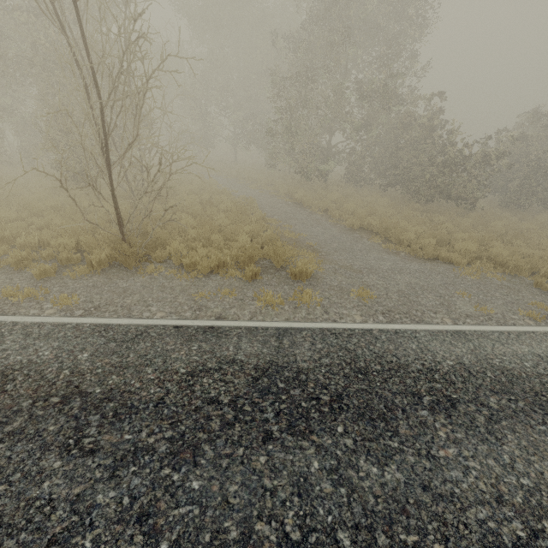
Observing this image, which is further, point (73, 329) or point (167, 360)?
point (73, 329)

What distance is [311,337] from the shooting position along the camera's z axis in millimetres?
4781

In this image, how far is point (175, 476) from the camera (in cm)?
263

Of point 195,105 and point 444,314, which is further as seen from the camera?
point 195,105

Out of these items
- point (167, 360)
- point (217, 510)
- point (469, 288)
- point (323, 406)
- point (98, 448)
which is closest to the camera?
point (217, 510)

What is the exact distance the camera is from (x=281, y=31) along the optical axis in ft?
73.7

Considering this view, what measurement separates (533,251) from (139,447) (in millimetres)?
13403

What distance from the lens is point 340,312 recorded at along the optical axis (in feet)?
19.1

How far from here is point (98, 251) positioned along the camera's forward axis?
657 centimetres

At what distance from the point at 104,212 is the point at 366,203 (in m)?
13.5

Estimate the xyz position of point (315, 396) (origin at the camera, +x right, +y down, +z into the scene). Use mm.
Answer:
(549, 1614, 3625)

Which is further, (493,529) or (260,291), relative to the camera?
(260,291)

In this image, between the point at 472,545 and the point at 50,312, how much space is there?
6.63 metres

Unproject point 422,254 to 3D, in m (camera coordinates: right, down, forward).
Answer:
(5.30, -0.69, 9.78)

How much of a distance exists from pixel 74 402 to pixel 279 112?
1793cm

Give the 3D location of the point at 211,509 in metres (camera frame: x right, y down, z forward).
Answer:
(-0.56, 2.08, 2.42)

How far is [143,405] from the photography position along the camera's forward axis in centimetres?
330

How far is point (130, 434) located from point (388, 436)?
9.48 feet

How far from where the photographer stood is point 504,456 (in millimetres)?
3066

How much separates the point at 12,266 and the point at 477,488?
931 cm

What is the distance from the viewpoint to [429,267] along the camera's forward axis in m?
8.61

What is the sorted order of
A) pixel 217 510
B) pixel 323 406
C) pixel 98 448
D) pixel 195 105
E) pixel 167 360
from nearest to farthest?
pixel 217 510 < pixel 98 448 < pixel 323 406 < pixel 167 360 < pixel 195 105

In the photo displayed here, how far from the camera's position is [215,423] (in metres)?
3.16
